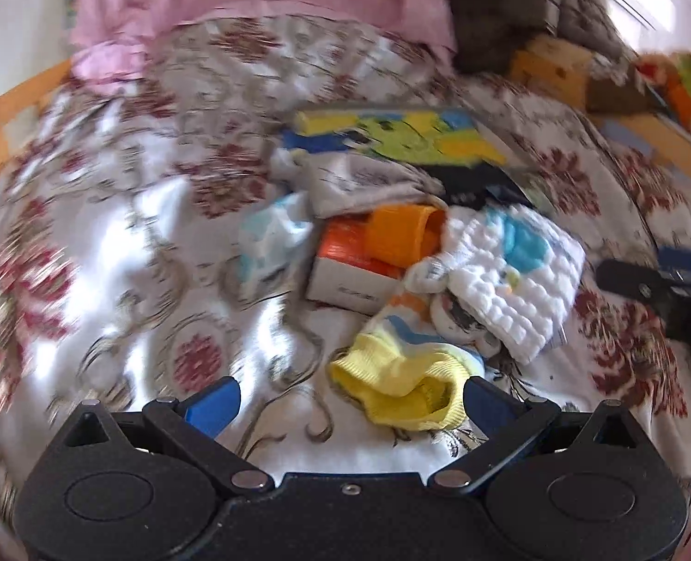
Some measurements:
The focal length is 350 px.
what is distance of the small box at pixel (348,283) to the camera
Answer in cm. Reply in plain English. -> The depth of the small box at pixel (348,283) is 26.6 cm.
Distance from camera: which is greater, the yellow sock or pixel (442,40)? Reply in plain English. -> Of the yellow sock and pixel (442,40), the more remote from the camera is pixel (442,40).
